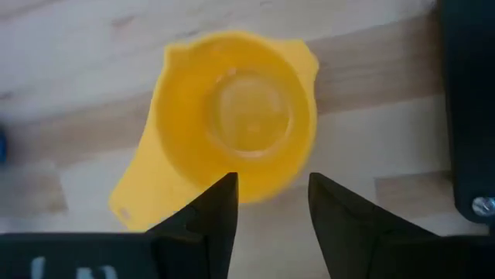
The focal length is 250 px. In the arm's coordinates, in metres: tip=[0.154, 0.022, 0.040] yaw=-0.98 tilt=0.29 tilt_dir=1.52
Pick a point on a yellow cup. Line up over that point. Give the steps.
Yellow cup: at (230, 123)
Going straight down, the gripper lands at: (283, 166)
Error right in the image ≈ -0.037 m
Error up in the image ≈ 0.021 m
Image right, in the arm's axes = (cos(yaw), sin(yaw)) = (cos(-0.98), sin(-0.98)) = (0.557, -0.830)
Image up, in the arm's axes = (-sin(yaw), cos(yaw)) = (0.830, 0.557)
Move = error right * image right + error up * image up = -0.037 * (0.557, -0.830) + 0.021 * (0.830, 0.557) = (-0.003, 0.042) m
New position = tip + move = (0.154, 0.022) + (-0.003, 0.042) = (0.151, 0.064) m
Length of the move = sqrt((-0.003)^2 + 0.042^2) = 0.042 m
Lined up already (within 0.02 m)? 0.042 >= 0.02, so no
